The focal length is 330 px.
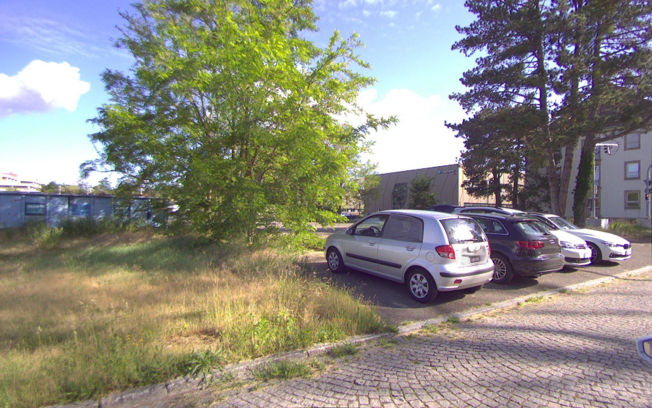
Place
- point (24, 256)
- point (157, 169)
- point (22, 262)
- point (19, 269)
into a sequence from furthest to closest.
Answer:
point (157, 169)
point (24, 256)
point (22, 262)
point (19, 269)

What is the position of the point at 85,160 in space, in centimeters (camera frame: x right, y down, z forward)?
(-814, -149, 1121)

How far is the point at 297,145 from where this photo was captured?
7.44m

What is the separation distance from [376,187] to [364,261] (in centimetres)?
4435

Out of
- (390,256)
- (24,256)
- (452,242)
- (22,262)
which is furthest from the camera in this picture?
(24,256)

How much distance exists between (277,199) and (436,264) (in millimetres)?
5896

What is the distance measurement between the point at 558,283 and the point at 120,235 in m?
12.6

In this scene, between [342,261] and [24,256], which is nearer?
[342,261]

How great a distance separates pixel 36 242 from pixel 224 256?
6018 mm

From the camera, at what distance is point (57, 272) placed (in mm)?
6659

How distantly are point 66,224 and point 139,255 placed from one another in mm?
7392

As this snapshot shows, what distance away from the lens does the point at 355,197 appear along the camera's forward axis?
5173 cm

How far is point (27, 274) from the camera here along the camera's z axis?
263 inches

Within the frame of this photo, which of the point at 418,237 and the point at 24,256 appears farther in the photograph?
the point at 24,256

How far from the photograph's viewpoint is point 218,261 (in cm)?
803

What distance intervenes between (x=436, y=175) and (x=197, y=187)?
207ft

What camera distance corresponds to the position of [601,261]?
1033 cm

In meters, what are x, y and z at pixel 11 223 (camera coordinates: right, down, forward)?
(-12.57, 0.66, 13.25)

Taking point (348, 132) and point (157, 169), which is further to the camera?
point (157, 169)

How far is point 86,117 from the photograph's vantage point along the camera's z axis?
11654mm

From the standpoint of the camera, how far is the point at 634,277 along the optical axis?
27.0 ft

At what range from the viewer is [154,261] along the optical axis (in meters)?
7.66

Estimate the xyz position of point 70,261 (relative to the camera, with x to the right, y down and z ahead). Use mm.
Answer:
(-5526, 1130, 7170)
